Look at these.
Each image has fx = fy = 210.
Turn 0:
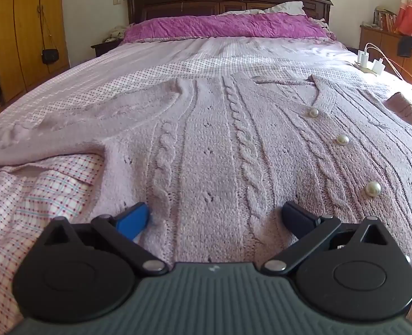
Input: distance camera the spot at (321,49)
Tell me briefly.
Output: Looks like 37.4 inches.
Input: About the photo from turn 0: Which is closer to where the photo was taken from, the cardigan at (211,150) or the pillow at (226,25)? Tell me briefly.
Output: Closer: the cardigan
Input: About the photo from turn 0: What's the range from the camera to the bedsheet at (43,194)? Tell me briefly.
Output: Estimated at 5.1 inches.
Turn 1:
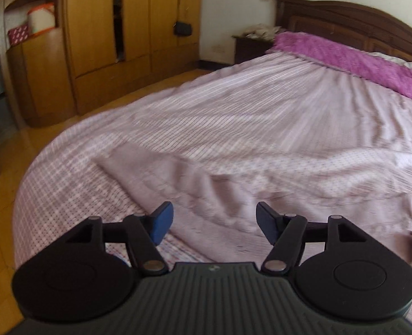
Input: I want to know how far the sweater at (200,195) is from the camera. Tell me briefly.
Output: Maybe 9.9 inches.
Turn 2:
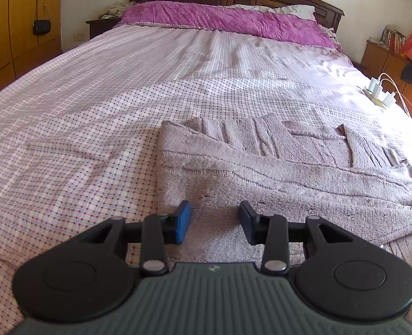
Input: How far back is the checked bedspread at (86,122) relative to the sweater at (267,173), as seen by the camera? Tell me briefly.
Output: Around 1.8 inches deeper.
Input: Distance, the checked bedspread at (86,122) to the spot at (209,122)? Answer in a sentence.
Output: It comes to 7.0 inches.
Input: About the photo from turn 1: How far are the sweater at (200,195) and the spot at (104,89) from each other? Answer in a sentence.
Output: It's about 66.2 inches.
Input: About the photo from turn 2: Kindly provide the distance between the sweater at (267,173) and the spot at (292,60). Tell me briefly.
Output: Best guess: 30.8 inches.
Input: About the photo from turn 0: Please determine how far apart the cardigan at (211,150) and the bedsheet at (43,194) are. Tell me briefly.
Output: Approximately 6.0 inches.
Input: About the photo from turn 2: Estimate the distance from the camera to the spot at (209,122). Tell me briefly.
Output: Somewhere near 10.5 inches.
